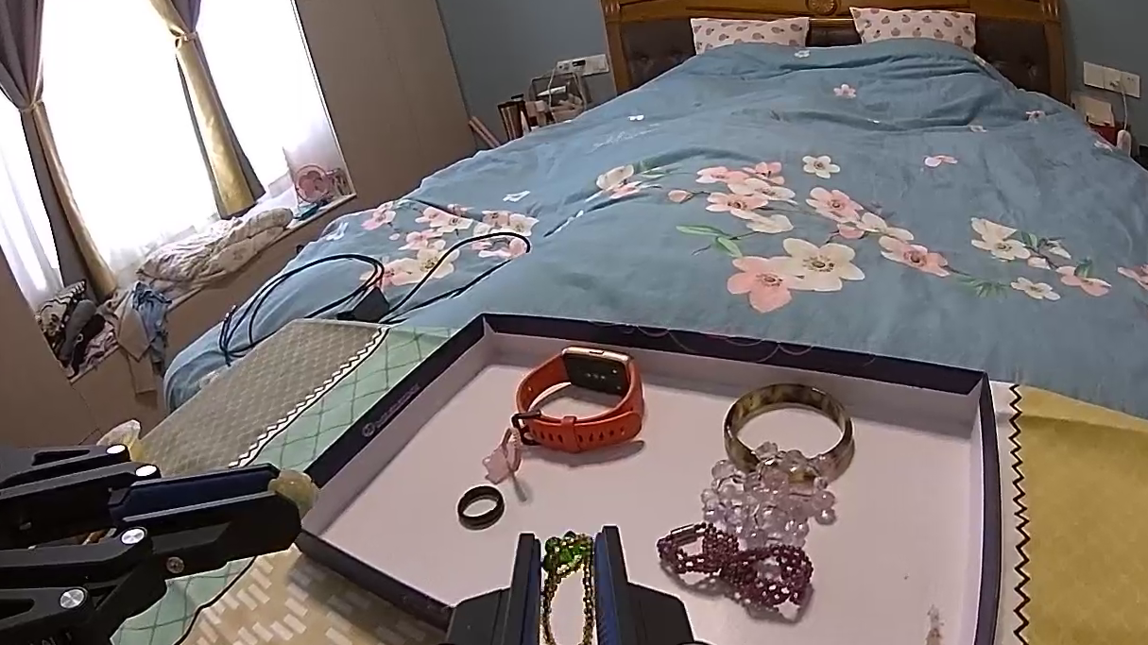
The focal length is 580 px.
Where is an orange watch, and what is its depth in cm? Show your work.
Pixel: (577, 365)
Opposite edges: (515, 391), (644, 409)
Size in pixels = √((644 − 515)² + (409 − 391)²) = 130 px
Physical size ≈ 7.1 cm
Distance from the camera = focal length × physical size ÷ size in pixels = 580 × 7.1 ÷ 130 = 31.7 cm
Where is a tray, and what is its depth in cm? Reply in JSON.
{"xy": [898, 618], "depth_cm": 17.5}
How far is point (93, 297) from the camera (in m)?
1.652
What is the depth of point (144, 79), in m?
1.665
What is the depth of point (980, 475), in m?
0.197
